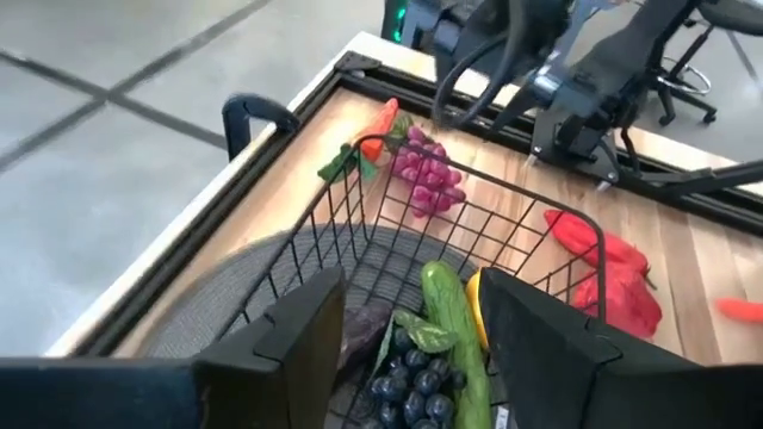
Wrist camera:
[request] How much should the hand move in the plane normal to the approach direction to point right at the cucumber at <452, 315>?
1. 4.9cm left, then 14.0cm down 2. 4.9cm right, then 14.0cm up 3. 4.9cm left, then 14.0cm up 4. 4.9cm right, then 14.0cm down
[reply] 4
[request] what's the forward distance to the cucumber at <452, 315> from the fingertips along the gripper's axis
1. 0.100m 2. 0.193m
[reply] 2
